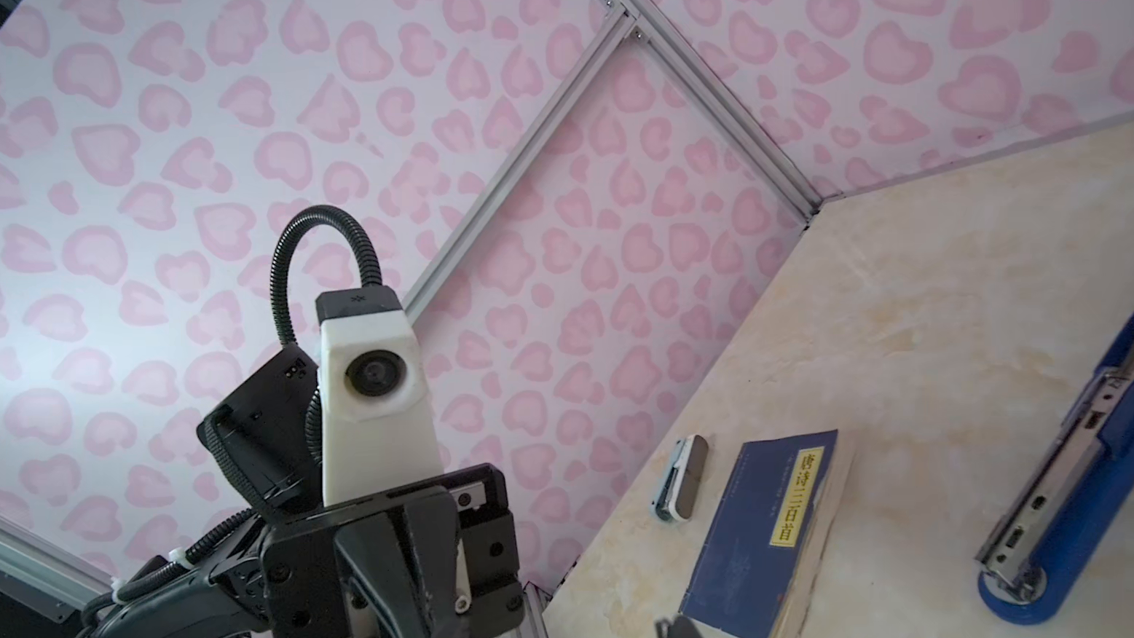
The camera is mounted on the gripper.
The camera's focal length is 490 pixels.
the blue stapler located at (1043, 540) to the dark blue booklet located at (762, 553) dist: 19.2 centimeters
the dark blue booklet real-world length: 18.1 centimeters
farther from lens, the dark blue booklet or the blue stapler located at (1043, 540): the dark blue booklet
